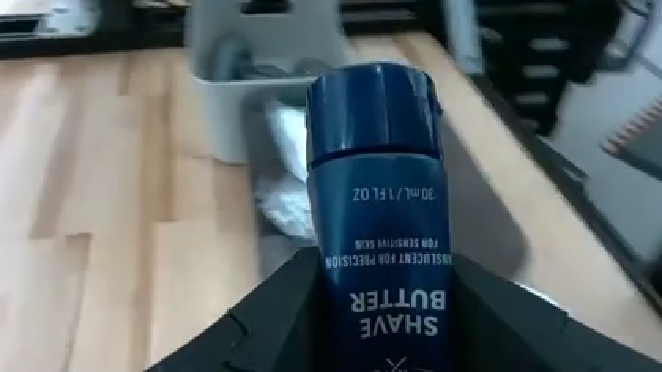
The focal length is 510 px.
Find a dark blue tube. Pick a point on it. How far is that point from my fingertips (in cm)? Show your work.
Where the fingertips would meet: pixel (383, 272), depth: about 11.0 cm
Dark blue tube: pixel (374, 153), depth: about 9.4 cm
Ahead = object depth - fingertip depth = 9.4 - 11.0 = -1.6 cm
Right of the fingertips: about -0.3 cm
Down from the fingertips: about -2.4 cm
Distance = sqrt(ahead^2 + right^2 + down^2) = sqrt((-1.6)^2 + (-0.3)^2 + (-2.4)^2) = 2.9 cm
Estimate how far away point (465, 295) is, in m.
0.088
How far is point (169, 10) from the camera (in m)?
0.594
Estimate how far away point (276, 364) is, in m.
0.062
